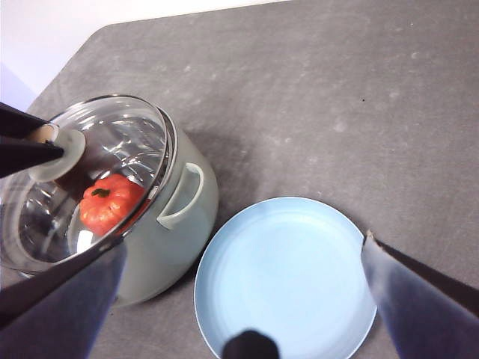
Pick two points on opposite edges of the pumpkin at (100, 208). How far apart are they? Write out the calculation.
True size ≈ 7.4 cm
Endpoints: (85, 226), (128, 179)
Size in pixels = √((128 - 85)² + (226 - 179)²) = 64 px
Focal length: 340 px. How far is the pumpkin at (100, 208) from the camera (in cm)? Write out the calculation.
Distance = focal length × true size / size in pixels = 340 × 7.4 / 64 = 39.3 cm
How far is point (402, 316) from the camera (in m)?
0.104
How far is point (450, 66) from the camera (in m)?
0.469
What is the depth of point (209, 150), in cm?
53.8
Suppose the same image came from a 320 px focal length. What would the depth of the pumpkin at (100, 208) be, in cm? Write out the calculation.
Distance = focal length × true size / size in pixels = 320 × 7.4 / 64 = 37.0 cm
